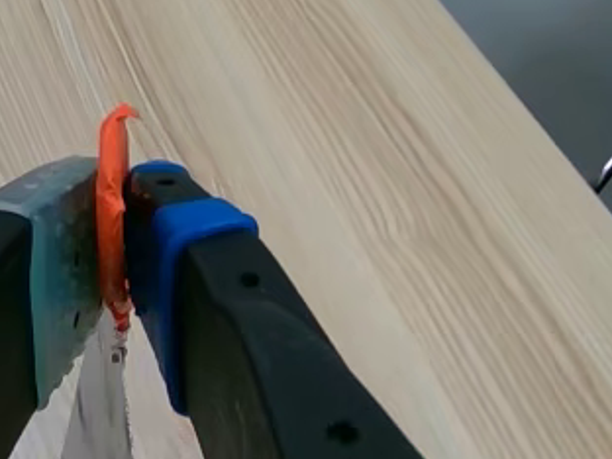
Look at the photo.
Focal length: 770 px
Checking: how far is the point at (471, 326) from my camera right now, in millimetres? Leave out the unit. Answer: 387
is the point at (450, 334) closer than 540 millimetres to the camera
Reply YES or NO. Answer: YES
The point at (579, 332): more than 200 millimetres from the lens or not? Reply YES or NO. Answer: YES
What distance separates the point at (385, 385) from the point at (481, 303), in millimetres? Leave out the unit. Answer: 72
